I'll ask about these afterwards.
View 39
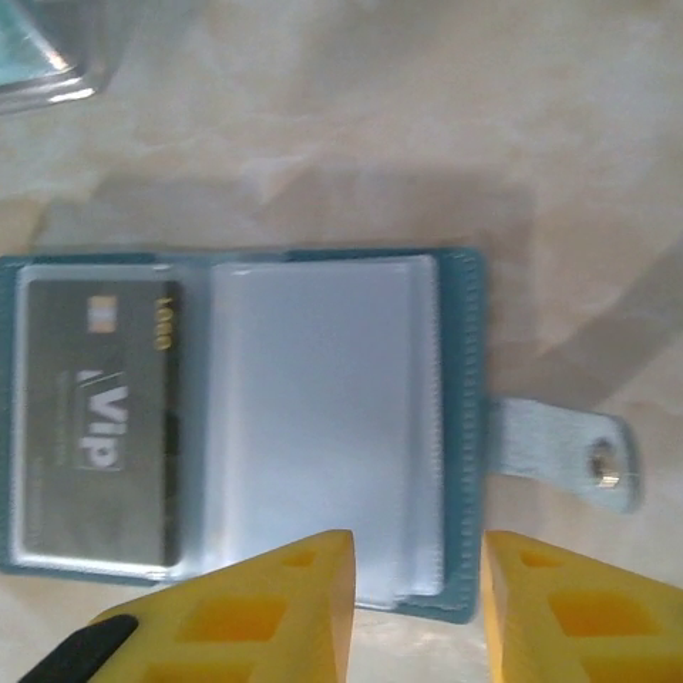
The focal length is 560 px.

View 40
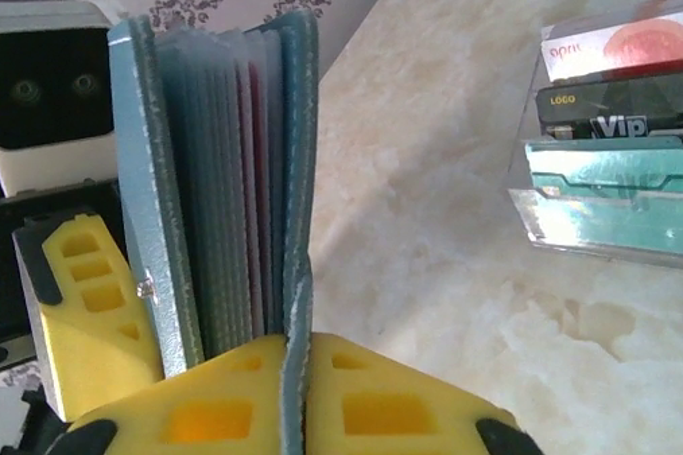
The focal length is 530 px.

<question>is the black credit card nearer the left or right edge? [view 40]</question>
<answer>right</answer>
